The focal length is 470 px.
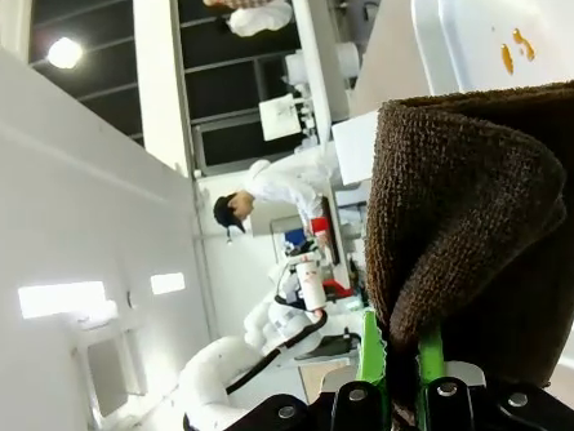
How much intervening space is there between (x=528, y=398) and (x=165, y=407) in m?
4.107

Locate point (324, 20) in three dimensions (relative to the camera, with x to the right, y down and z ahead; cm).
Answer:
(16.7, -90.0, 203.8)

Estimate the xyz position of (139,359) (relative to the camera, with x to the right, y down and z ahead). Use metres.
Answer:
(-1.170, 1.140, 3.502)

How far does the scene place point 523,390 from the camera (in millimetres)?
93

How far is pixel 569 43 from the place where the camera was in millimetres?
234

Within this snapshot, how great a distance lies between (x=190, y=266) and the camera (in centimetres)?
547.7

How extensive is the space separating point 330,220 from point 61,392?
1.804 metres

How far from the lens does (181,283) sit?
498.9 cm

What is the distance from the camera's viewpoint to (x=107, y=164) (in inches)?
145.58

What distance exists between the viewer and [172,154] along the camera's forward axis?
18.767 ft

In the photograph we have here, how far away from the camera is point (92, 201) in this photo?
328.4 centimetres

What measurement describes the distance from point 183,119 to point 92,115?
7.712 feet

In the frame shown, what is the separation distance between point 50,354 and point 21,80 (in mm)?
1612

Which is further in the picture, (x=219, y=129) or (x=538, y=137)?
(x=219, y=129)

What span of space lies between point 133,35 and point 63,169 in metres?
3.530

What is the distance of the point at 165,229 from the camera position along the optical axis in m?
4.874

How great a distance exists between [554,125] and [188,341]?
498.5 centimetres

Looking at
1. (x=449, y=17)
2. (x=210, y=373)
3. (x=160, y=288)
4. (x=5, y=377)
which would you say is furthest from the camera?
(x=160, y=288)

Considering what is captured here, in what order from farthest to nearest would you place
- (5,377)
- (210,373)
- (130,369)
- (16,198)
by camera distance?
(130,369) > (16,198) > (5,377) > (210,373)

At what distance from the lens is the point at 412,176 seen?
0.117m

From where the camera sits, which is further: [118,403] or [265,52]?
[265,52]

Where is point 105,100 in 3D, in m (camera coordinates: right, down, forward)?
(-2.353, -1.469, 5.644)

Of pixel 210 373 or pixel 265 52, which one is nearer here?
pixel 210 373
